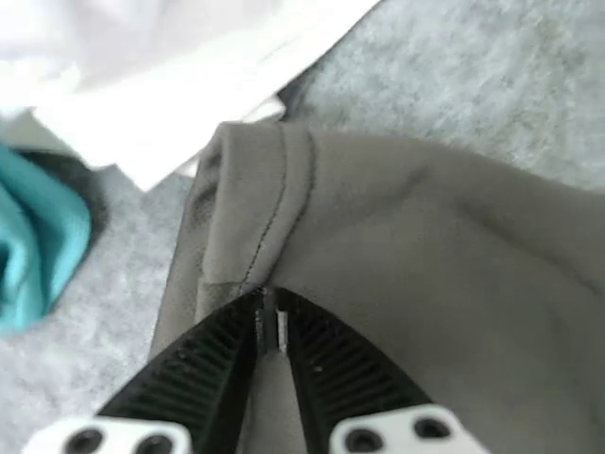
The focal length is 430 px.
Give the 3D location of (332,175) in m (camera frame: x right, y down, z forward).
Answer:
(0.010, -0.012, 0.105)

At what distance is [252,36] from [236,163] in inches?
1.12

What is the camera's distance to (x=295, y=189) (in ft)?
0.343

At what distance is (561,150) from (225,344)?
100 millimetres

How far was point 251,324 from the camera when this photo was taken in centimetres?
10.9

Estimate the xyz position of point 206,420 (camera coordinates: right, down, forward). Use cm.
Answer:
(-1.6, 3.6, 7.9)

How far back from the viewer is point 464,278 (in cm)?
11.6

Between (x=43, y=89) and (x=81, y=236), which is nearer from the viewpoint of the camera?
(x=43, y=89)

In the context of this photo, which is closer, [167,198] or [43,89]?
[43,89]

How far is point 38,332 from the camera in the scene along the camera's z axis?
0.409 ft

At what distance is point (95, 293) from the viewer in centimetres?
12.2

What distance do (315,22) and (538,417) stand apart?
0.396ft

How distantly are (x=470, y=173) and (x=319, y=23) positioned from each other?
5.3 centimetres

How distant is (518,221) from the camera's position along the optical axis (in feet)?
0.369

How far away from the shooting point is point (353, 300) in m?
0.118

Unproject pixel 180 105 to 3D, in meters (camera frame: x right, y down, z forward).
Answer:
(-0.025, -0.026, 0.095)

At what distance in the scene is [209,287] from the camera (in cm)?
11.3

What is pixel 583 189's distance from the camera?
115mm

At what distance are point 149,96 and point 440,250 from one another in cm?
8.2

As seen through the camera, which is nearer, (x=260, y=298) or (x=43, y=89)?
(x=43, y=89)

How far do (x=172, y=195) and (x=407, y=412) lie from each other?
7.8cm
